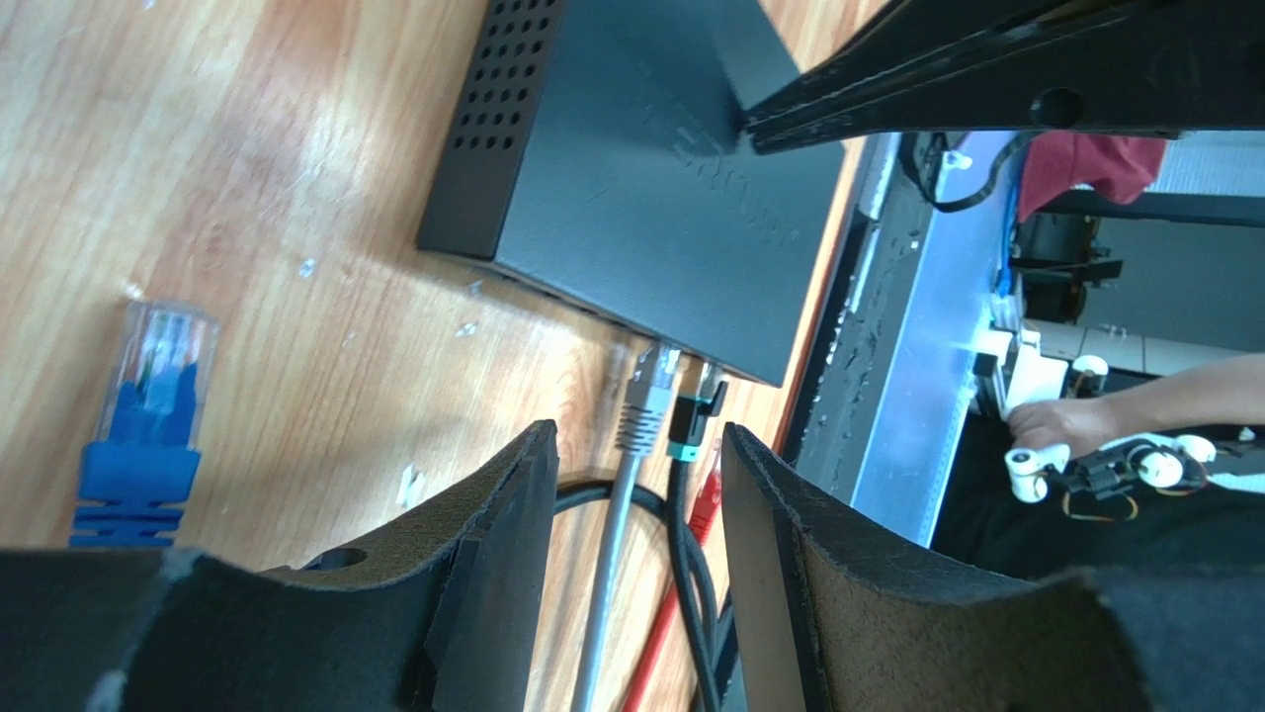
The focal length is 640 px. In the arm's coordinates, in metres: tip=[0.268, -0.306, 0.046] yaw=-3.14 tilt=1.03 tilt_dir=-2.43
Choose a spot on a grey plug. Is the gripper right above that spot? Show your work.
Grey plug: at (641, 407)
Spot straight below the gripper: (523, 406)
Offset right in the picture: about 0.035 m
Offset up in the picture: about -0.007 m
Picture right, in the arm's axes = (cos(yaw), sin(yaw)) = (cos(-3.14), sin(-3.14)) = (-1.000, -0.002)
Picture up, in the arm's axes = (-sin(yaw), cos(yaw)) = (0.002, -1.000)
Move = offset right * picture right + offset up * picture up = 0.035 * (-1.000, -0.002) + (-0.007) * (0.002, -1.000) = (-0.035, 0.007) m
Goal = tip + move = (0.268, -0.306) + (-0.035, 0.007) = (0.233, -0.299) m
Length of the move = sqrt((-0.035)^2 + 0.007^2) = 0.036 m
Lined up (within 0.02 m)? 0.036 >= 0.02, so no
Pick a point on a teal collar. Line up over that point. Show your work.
Teal collar: at (684, 451)
Spot straight below the gripper: (523, 406)
Offset right in the picture: about 0.059 m
Offset up in the picture: about -0.029 m
Picture right, in the arm's axes = (cos(yaw), sin(yaw)) = (cos(-3.14), sin(-3.14)) = (-1.000, -0.002)
Picture up, in the arm's axes = (-sin(yaw), cos(yaw)) = (0.002, -1.000)
Move = offset right * picture right + offset up * picture up = 0.059 * (-1.000, -0.002) + (-0.029) * (0.002, -1.000) = (-0.059, 0.029) m
Goal = tip + move = (0.268, -0.306) + (-0.059, 0.029) = (0.209, -0.277) m
Length of the move = sqrt((-0.059)^2 + 0.029^2) = 0.066 m
Already lined up (within 0.02 m)? 0.066 >= 0.02, so no
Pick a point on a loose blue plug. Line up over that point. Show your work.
Loose blue plug: at (141, 430)
Spot straight below the gripper: (523, 406)
Offset right in the picture: about -0.083 m
Offset up in the picture: about 0.020 m (measured parallel to the ground, though from here the point appears below the landing spot)
Picture right, in the arm's axes = (cos(yaw), sin(yaw)) = (cos(-3.14), sin(-3.14)) = (-1.000, -0.002)
Picture up, in the arm's axes = (-sin(yaw), cos(yaw)) = (0.002, -1.000)
Move = offset right * picture right + offset up * picture up = -0.083 * (-1.000, -0.002) + 0.020 * (0.002, -1.000) = (0.083, -0.020) m
Goal = tip + move = (0.268, -0.306) + (0.083, -0.020) = (0.351, -0.326) m
Length of the move = sqrt(0.083^2 + (-0.020)^2) = 0.085 m
Already lined up (within 0.02 m)? 0.085 >= 0.02, so no
